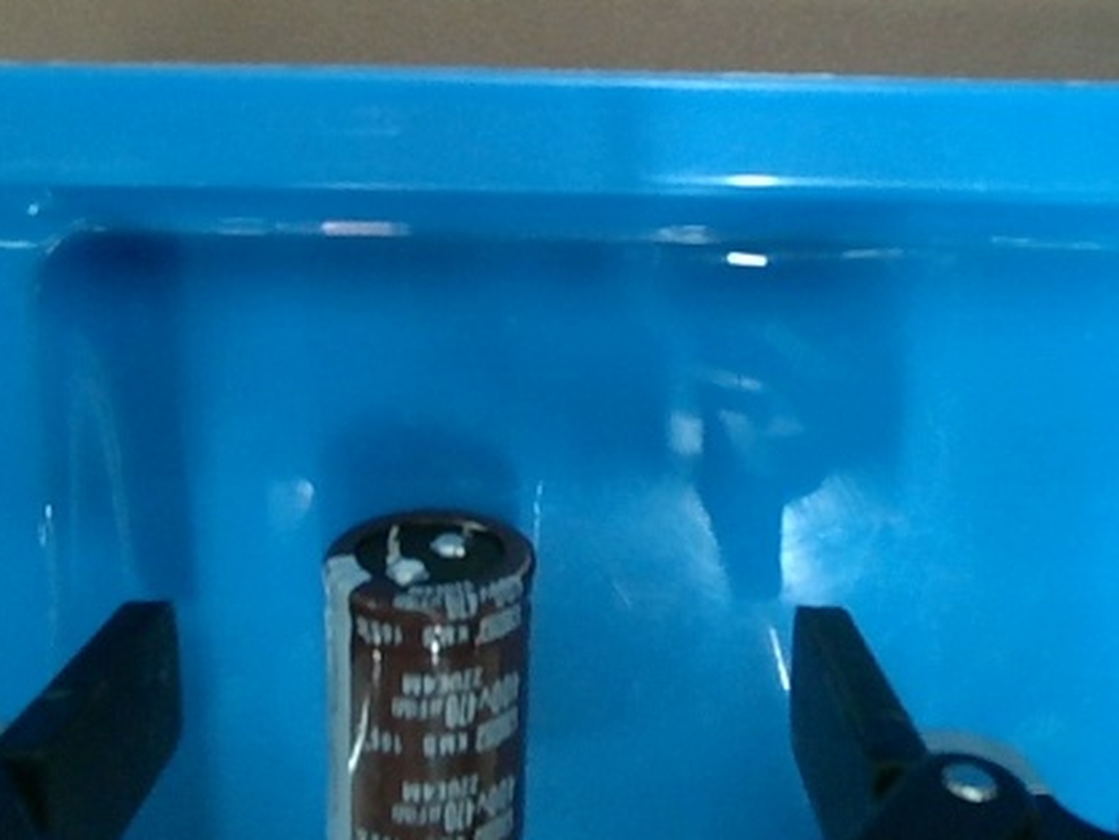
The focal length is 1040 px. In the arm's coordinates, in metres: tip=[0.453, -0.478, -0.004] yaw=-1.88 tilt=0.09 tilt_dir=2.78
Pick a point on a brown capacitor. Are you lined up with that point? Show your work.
Brown capacitor: pixel (438, 747)
Going straight down, the gripper lands at: (485, 665)
Gap right in the picture ≈ -0.005 m
Gap up in the picture ≈ 0.002 m
Picture right, in the arm's axes = (cos(yaw), sin(yaw)) = (cos(-1.88), sin(-1.88)) = (-0.304, -0.953)
Picture up, in the arm's axes = (-sin(yaw), cos(yaw)) = (0.953, -0.304)
Move = gap right · picture right + gap up · picture up = -0.005 · (-0.304, -0.953) + 0.002 · (0.953, -0.304) = (0.003, 0.004) m
Target = tip + move = (0.453, -0.478) + (0.003, 0.004) = (0.456, -0.474) m
Length of the move = √(0.003² + 0.004²) = 0.005 m
Lined up (within 0.02 m)? 0.005 < 0.02, so yes
